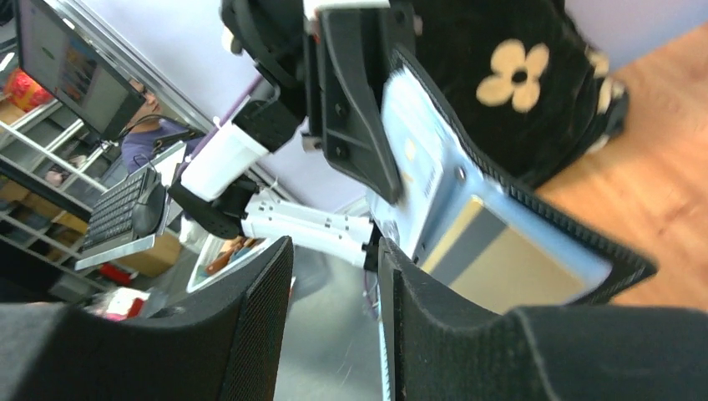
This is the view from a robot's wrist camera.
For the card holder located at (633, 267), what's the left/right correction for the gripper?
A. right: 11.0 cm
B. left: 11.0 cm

A.

